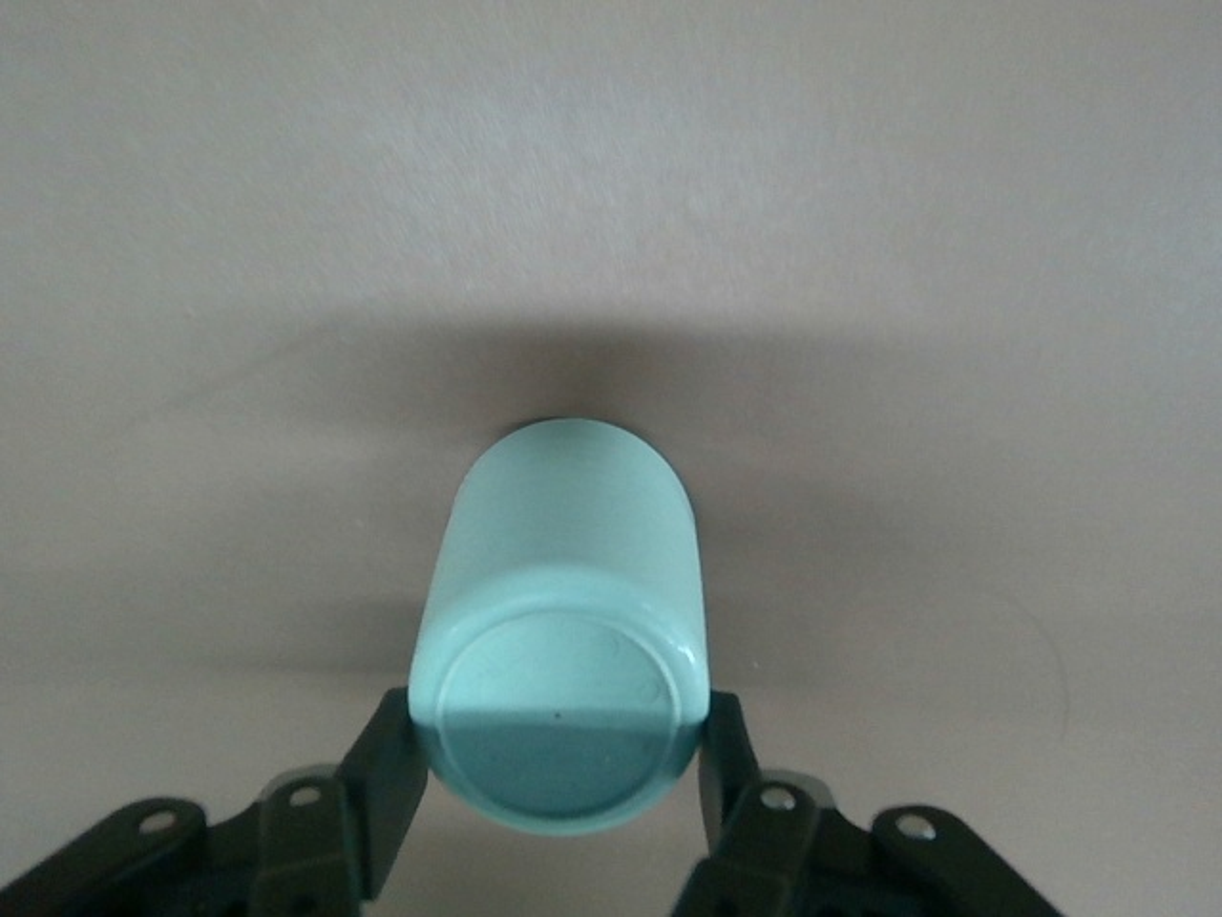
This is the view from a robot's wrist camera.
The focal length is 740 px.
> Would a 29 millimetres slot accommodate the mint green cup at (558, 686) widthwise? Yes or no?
No.
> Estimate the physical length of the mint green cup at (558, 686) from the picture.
Approximately 9.9 centimetres.
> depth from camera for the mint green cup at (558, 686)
About 13.5 centimetres.
